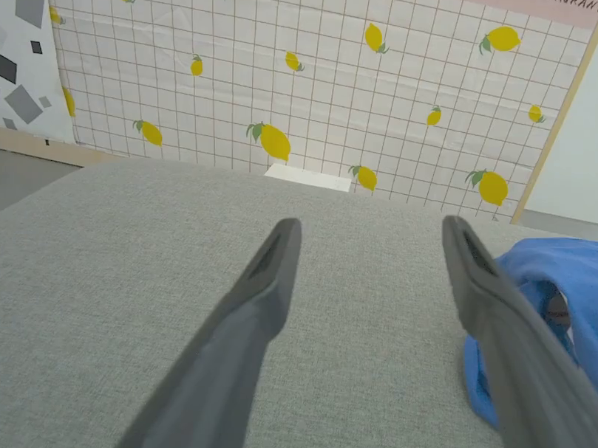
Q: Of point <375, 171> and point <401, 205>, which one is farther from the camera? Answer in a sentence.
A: I think point <375, 171>.
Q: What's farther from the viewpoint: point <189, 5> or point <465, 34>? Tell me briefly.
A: Point <189, 5>.
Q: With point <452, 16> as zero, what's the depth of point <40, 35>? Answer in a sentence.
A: That's about 238 millimetres.
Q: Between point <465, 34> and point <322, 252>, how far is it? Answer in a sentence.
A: I get 674 millimetres.
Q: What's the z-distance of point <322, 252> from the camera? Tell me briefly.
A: About 325 millimetres from the camera.
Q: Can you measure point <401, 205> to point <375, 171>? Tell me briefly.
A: Just about 505 millimetres.
